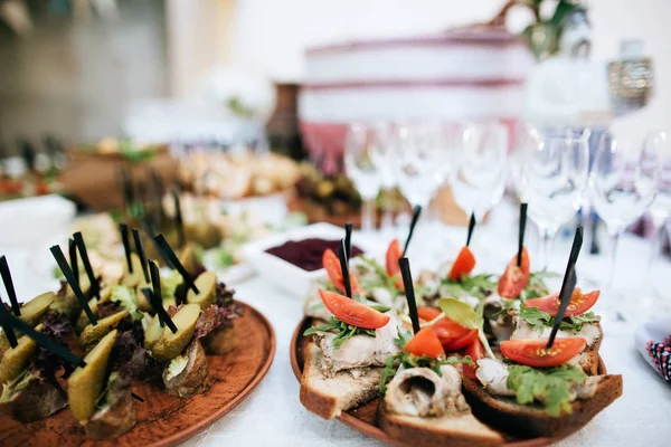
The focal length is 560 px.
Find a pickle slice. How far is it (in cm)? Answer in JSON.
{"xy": [90, 379], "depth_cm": 34.6}
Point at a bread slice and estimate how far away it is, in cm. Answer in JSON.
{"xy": [536, 412], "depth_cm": 33.7}
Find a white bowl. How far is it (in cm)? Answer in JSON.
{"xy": [291, 270], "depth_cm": 54.9}
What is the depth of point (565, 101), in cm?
72.3
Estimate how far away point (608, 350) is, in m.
0.470
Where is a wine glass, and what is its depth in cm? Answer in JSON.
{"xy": [621, 189], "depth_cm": 50.6}
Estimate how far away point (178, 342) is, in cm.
39.1
